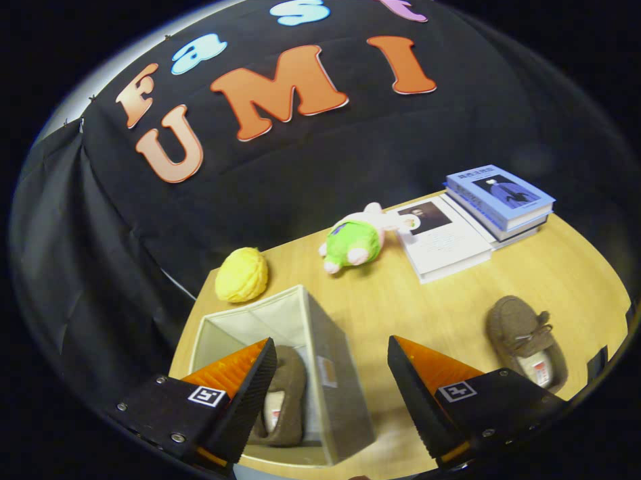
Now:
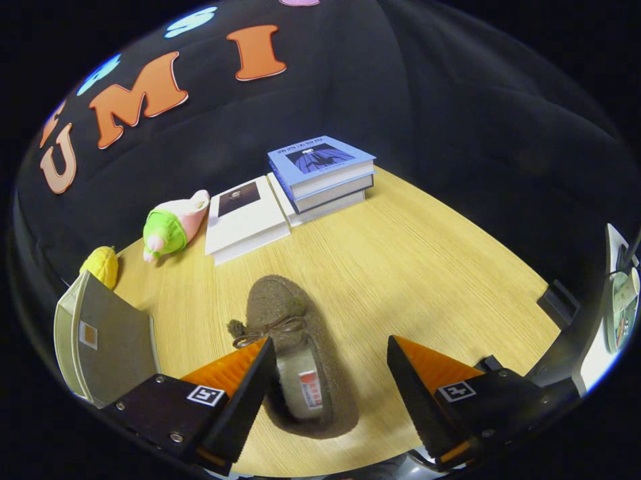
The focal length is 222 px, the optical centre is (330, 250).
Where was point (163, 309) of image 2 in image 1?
[361, 324]
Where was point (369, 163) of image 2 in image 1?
[550, 204]
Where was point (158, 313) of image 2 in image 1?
[354, 327]
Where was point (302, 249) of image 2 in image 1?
[505, 274]
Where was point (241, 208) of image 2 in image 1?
[437, 229]
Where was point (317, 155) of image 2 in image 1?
[506, 189]
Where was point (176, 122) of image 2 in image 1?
[335, 126]
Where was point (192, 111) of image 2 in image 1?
[352, 117]
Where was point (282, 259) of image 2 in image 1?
[491, 282]
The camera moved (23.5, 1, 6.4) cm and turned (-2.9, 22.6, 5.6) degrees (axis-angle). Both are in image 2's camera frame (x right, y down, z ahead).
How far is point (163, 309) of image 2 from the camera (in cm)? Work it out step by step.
In image 1: (361, 324)
Lens distortion: too large to triangulate
Depth ≈ 32.0 cm
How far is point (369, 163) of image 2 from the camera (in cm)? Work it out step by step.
In image 1: (550, 204)
Lens distortion: too large to triangulate
Depth ≈ 36.6 cm
